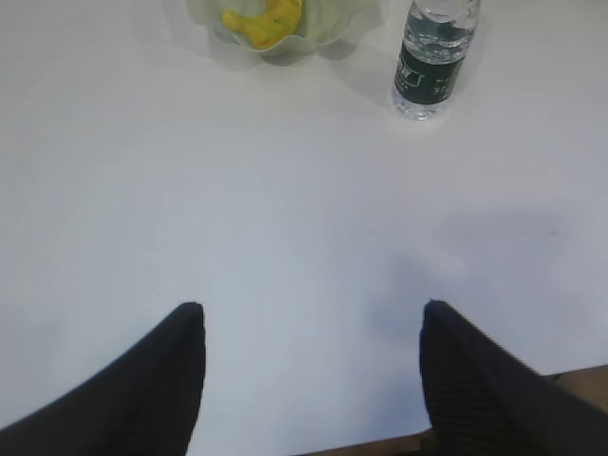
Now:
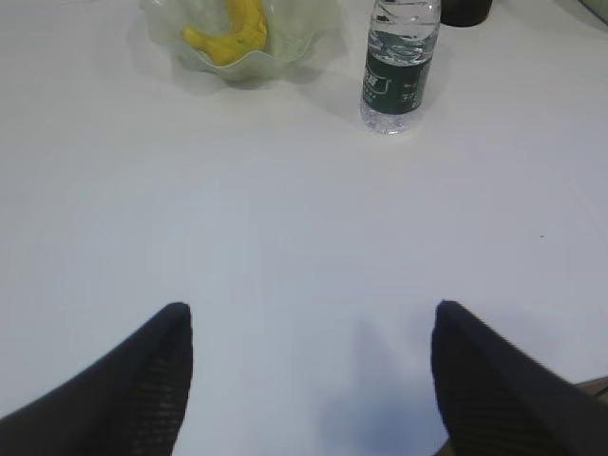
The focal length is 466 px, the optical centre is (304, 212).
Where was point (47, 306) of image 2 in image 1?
[112, 283]
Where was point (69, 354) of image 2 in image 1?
[134, 326]
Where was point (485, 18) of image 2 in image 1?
out of view
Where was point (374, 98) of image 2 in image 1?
[406, 88]
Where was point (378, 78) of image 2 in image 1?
[411, 72]
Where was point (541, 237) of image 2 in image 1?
[554, 234]
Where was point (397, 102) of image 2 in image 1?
[428, 94]
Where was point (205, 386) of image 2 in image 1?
[246, 359]
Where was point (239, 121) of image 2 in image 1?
[274, 101]
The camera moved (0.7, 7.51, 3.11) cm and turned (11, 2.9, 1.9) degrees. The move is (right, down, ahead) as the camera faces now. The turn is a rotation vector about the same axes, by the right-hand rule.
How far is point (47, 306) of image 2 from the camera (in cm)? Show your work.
Same point in image 1: (112, 283)
Lens distortion: small
With the camera's turn undone = (112, 283) rotated by (-11, -2.9, -1.9) degrees = (77, 389)
Parallax in y = 389 - 306 = 83 px
Pixels from centre = 389 - 212 = 177 px
Depth = (focal length * move down - pixels from centre * move ahead) / parallax = (466 * 7.51 - 177 * 3.11) / 83 = (3499.66 - 550.47) / 83 = 2949.19 / 83 = 35.5 cm
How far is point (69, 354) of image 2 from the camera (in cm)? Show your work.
Same point in image 1: (134, 326)
Lens distortion: small
With the camera's turn undone = (134, 326) rotated by (-11, -2.9, -1.9) degrees = (99, 437)
Parallax in y = 437 - 354 = 83 px
Pixels from centre = 437 - 212 = 225 px
Depth = (focal length * move down - pixels from centre * move ahead) / parallax = (466 * 7.51 - 225 * 3.11) / 83 = (3499.66 - 699.75) / 83 = 2799.91 / 83 = 33.7 cm
